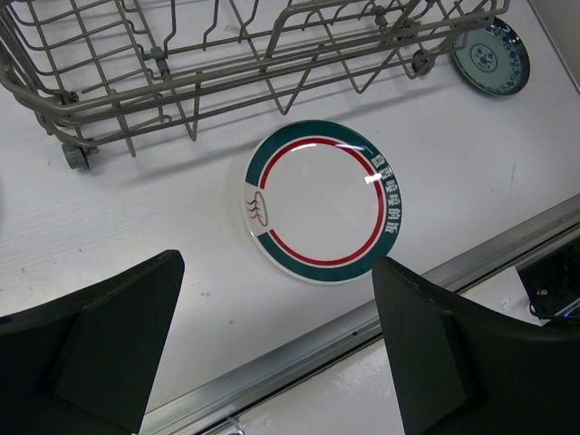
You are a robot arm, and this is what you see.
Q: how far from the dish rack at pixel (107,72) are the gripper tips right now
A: 36 cm in a straight line.
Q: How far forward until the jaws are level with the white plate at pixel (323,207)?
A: 20 cm.
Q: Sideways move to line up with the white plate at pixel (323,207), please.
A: That's 4 cm to the right.
